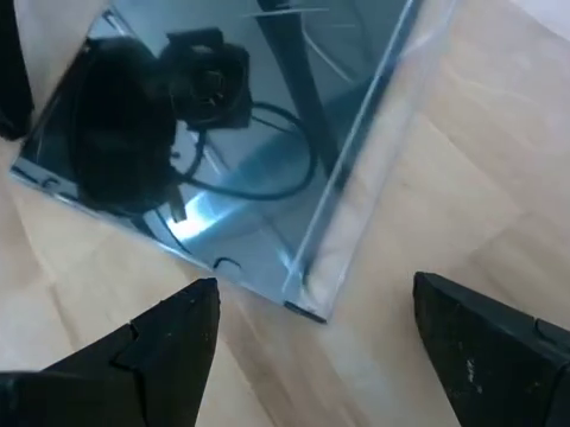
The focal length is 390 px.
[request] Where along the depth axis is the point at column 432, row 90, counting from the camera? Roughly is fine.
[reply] 5 inches
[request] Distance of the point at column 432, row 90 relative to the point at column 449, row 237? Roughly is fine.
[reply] 2 inches
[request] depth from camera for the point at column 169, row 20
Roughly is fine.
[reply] 6 inches
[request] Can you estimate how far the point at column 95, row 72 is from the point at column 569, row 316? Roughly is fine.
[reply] 7 inches
